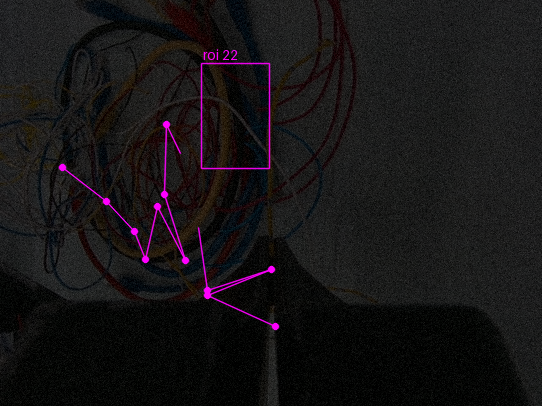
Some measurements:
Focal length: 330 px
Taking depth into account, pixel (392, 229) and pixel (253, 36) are 15.8 centimeters apart.
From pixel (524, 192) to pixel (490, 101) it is 4.7 centimeters.
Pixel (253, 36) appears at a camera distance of 22.6 centimeters.
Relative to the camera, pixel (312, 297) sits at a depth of 8.0 centimeters.
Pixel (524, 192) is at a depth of 15.7 centimeters.
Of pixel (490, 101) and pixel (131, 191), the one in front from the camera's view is pixel (490, 101).
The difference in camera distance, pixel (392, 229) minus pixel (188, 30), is -4.6 centimeters.
